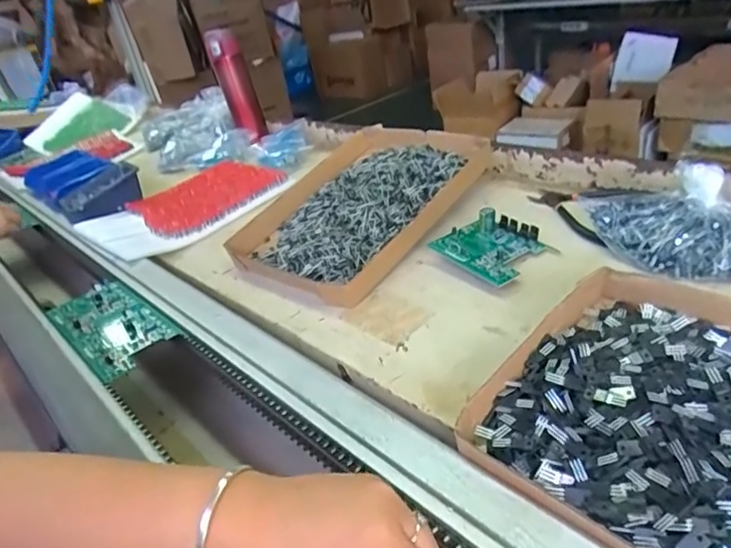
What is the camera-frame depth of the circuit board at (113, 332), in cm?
64.0
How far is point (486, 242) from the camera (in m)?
0.571
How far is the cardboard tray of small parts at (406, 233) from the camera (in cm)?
71.9
